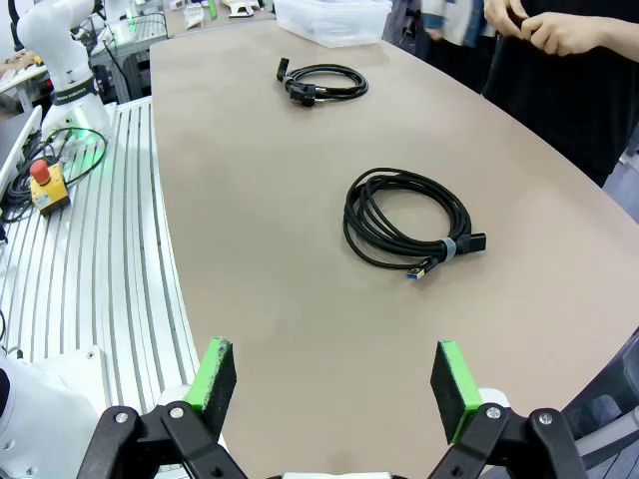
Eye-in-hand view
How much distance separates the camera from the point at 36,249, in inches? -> 20.9 inches
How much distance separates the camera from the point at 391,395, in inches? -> 9.9 inches
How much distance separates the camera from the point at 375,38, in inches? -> 31.7 inches
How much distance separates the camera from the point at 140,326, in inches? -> 17.5 inches
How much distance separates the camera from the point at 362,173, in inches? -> 15.9 inches
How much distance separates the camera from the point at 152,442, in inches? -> 3.2 inches
